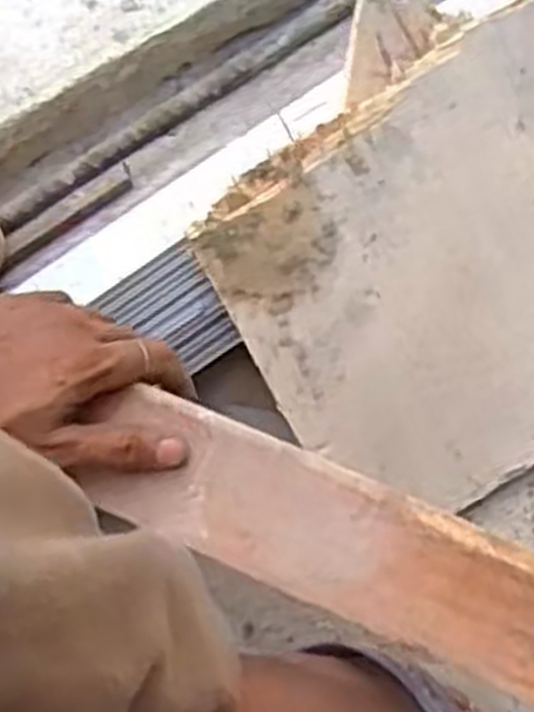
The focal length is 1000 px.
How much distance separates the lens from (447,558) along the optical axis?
18.47 inches

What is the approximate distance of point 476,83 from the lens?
558mm

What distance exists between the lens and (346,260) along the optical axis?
567 millimetres

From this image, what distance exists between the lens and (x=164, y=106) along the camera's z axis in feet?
2.236

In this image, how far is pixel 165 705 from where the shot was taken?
364 millimetres

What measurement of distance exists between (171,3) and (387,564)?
398mm

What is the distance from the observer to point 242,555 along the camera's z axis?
19.13 inches

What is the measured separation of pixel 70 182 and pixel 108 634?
0.436m

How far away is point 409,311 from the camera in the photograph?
57.2cm

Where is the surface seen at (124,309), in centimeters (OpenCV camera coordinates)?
(-8.1, -2.7, 57.7)

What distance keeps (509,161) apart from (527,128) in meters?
0.022

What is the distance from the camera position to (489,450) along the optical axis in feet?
1.908

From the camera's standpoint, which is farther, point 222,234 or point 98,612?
point 222,234

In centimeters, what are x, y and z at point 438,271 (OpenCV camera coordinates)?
(9.9, -4.9, 57.1)

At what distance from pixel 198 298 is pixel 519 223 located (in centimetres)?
19.2

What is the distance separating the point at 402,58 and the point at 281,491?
262 mm

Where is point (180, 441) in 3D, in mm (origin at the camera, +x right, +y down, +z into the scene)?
(-41, 41, 493)

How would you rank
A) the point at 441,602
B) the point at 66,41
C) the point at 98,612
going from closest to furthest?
1. the point at 98,612
2. the point at 441,602
3. the point at 66,41

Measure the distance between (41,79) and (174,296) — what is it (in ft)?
0.614

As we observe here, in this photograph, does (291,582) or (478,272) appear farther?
(478,272)

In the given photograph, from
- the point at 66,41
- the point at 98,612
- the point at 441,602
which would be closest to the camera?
the point at 98,612

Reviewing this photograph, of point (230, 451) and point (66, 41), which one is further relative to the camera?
point (66, 41)

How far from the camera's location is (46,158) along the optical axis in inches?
26.71
